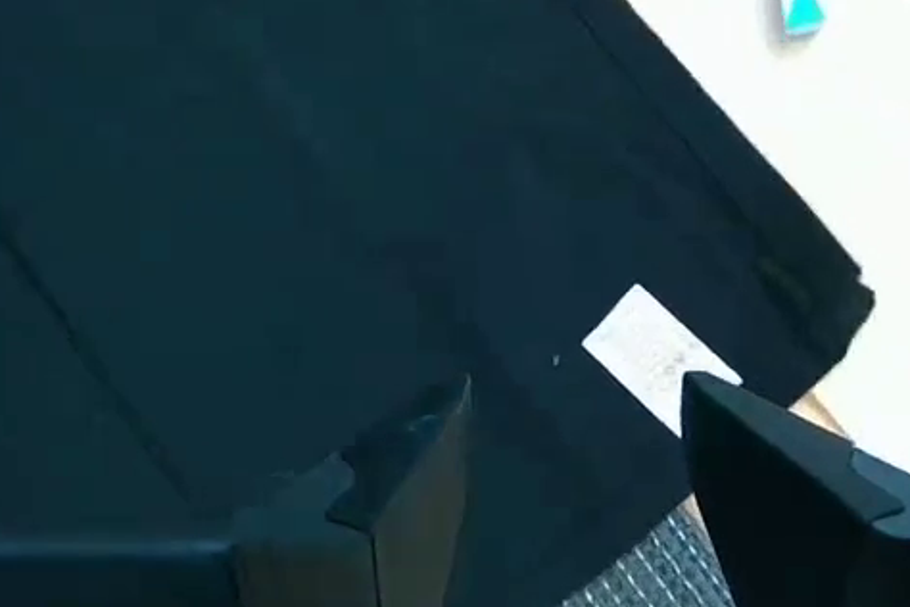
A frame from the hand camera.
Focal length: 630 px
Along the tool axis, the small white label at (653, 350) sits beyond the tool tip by 7.8 cm.
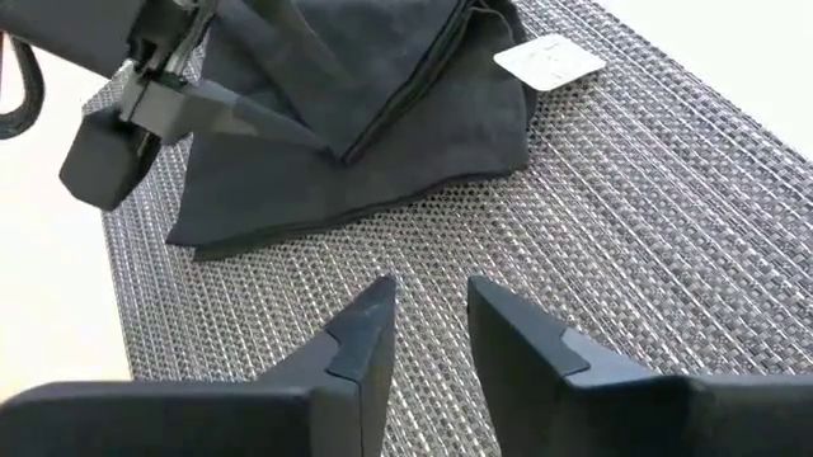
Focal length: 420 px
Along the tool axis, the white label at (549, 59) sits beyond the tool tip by 14.5 cm.
